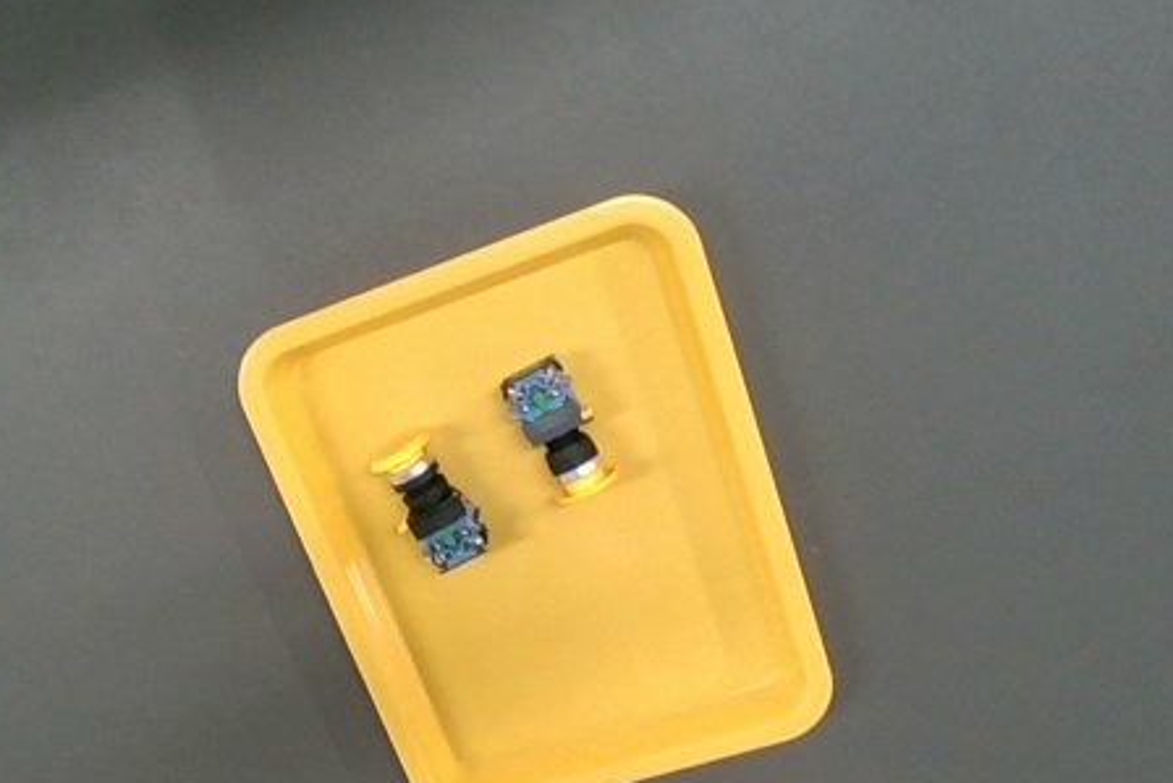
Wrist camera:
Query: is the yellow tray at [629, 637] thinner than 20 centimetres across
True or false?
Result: False.
